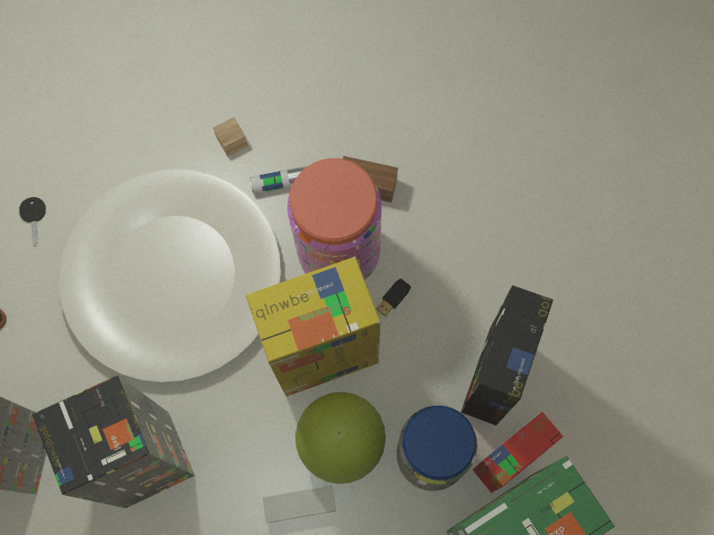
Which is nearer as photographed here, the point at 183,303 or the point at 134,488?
the point at 134,488

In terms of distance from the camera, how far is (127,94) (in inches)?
41.31

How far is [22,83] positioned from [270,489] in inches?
20.22

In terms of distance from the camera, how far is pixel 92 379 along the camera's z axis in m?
0.960

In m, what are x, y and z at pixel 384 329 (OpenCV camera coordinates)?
(0.027, 0.062, 0.971)

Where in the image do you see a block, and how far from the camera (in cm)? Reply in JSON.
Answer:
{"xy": [299, 504], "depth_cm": 91.1}

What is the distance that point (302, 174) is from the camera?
85.8 cm

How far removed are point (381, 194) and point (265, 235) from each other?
12.5cm

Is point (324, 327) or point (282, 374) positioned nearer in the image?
point (324, 327)

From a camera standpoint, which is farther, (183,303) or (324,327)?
(183,303)

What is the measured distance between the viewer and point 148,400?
2.804 ft

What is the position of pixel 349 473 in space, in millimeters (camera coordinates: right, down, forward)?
(-7, 184, 871)

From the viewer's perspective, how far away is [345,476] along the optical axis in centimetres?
87.4

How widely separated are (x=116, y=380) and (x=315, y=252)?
216mm

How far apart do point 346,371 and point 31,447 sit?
30.0cm

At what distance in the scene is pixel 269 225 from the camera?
988 millimetres

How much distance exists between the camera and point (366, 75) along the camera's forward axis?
1052mm

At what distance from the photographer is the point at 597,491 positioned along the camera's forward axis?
923 mm

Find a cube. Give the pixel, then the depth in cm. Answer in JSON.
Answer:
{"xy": [230, 136], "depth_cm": 100.6}
